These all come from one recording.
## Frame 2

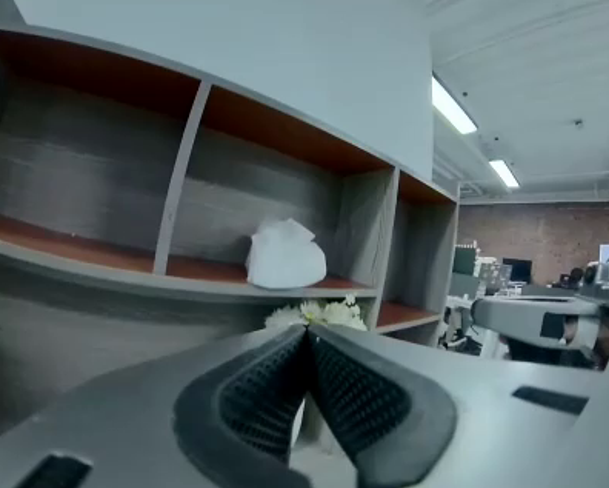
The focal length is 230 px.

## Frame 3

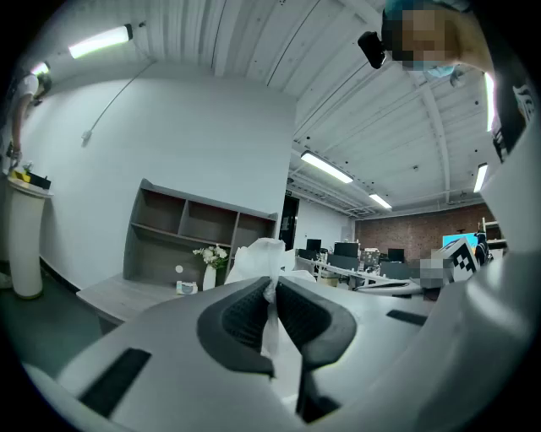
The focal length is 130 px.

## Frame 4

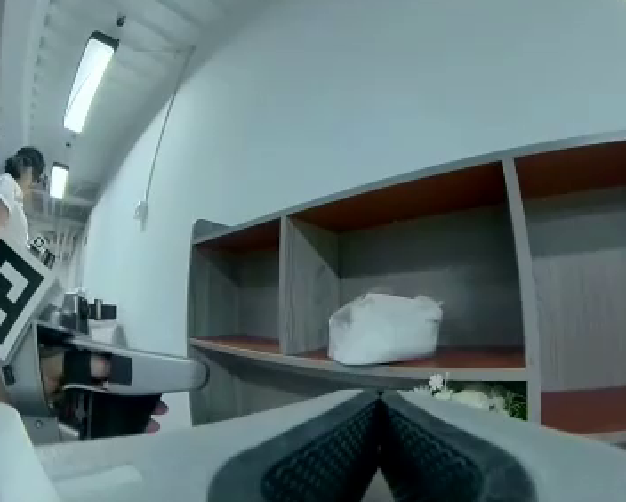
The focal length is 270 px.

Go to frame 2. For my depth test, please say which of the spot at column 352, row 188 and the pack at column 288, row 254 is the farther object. The spot at column 352, row 188 lies farther out.
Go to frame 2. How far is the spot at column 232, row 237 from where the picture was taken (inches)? Looks like 14.1 inches.
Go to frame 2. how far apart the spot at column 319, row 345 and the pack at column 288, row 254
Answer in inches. approx 6.6 inches
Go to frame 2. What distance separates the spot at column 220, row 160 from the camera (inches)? Maybe 13.0 inches.
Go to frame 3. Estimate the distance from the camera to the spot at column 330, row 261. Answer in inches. That's 105.0 inches.
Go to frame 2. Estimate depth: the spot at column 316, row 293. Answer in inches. The camera is 11.4 inches from the spot at column 316, row 293.
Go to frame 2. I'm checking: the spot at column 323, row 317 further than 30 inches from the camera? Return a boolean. False
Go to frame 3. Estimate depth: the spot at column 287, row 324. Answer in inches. 3.3 inches from the camera.
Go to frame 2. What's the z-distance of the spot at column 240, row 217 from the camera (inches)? 14.2 inches or so.
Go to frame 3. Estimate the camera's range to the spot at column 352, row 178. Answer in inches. Maybe 86.2 inches.
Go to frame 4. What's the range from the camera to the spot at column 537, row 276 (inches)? I'd say 10.5 inches.
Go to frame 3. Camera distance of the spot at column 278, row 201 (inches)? Somewhere near 39.8 inches.
